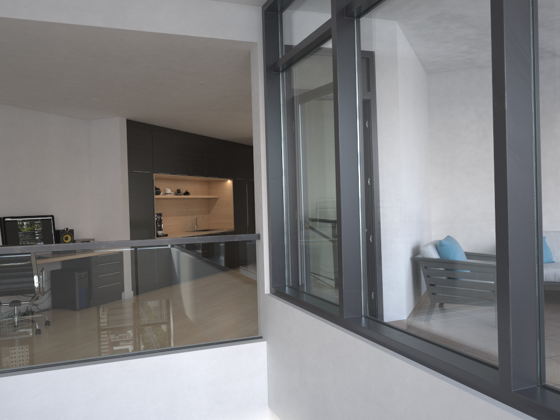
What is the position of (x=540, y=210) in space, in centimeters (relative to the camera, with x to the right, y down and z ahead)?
(94, 0, 174)

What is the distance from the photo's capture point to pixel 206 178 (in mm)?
9398

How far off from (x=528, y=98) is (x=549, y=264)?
1.97 feet

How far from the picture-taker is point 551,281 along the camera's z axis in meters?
1.71

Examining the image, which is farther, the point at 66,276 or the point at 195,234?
the point at 195,234

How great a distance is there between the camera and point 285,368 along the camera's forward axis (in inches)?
145

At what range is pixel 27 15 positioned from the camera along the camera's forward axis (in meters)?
3.42

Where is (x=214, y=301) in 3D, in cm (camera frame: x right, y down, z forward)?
(-55, 75, 401)

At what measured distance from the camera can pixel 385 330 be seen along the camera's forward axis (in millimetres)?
2589

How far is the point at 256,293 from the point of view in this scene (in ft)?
13.6

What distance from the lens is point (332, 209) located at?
10.7ft

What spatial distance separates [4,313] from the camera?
3.46 m

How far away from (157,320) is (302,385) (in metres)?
1.27

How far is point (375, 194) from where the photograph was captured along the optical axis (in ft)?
9.04

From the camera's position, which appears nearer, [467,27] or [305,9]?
[467,27]

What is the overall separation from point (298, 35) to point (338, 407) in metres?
2.62

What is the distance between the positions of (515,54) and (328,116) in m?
1.62

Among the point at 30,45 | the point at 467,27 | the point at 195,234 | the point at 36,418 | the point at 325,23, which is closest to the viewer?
the point at 467,27

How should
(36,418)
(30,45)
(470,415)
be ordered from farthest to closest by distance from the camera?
1. (30,45)
2. (36,418)
3. (470,415)

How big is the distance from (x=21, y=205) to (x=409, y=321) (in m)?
5.59

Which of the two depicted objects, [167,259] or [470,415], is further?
[167,259]

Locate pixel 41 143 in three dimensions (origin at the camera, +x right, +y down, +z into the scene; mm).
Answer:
(-3255, -913, 6612)

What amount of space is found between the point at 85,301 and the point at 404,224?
2483 millimetres
